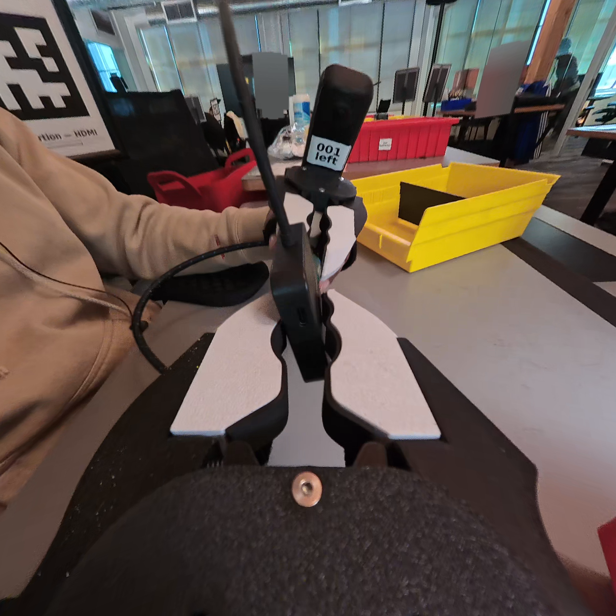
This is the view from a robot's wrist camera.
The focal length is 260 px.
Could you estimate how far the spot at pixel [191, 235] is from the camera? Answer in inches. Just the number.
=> 14.3
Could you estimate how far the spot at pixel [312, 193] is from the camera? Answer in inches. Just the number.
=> 9.5
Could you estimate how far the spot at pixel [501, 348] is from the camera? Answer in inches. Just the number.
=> 10.8
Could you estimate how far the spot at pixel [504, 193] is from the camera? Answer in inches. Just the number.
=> 15.0
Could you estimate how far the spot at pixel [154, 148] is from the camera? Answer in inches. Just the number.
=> 38.4
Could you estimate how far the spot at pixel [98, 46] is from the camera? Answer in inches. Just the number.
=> 185.8
